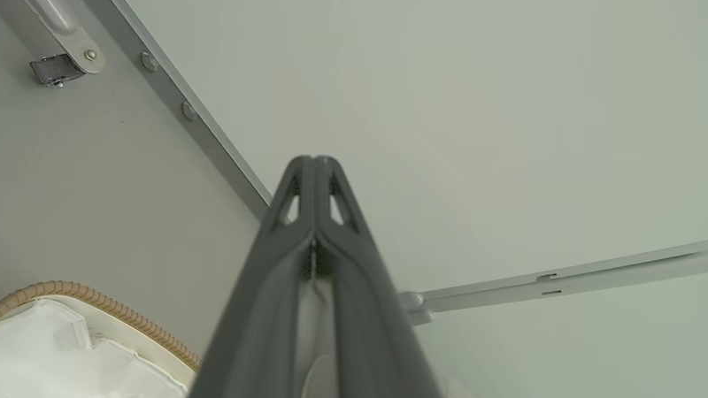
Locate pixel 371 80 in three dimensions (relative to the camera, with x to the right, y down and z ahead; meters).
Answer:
(0.027, -0.174, 0.624)

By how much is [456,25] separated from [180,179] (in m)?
0.491

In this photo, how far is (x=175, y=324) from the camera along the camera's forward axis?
2.074 feet

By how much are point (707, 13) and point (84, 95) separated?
795 mm

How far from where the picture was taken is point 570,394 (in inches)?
46.25

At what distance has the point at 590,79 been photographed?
586 millimetres

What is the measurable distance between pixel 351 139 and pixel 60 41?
17.11 inches

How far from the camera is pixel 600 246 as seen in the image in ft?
2.676

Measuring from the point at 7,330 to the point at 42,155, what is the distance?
247 mm

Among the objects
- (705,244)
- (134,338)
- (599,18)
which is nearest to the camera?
(134,338)

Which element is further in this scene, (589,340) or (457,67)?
(589,340)

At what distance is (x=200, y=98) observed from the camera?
675 millimetres

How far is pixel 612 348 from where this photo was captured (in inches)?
39.85

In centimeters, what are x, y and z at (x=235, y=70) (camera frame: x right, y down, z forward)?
(-17.9, -19.8, 63.2)

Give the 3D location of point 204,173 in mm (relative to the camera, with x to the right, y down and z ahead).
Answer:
(-270, -46, 766)

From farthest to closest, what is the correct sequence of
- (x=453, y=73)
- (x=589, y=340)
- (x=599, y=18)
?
(x=589, y=340), (x=453, y=73), (x=599, y=18)

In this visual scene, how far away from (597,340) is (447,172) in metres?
0.567

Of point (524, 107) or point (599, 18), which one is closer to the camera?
point (599, 18)

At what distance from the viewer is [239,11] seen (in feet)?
1.856

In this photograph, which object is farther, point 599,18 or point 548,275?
point 548,275

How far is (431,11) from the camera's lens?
1.791 ft

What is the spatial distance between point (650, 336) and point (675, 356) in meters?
0.097

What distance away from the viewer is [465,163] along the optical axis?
0.713 meters
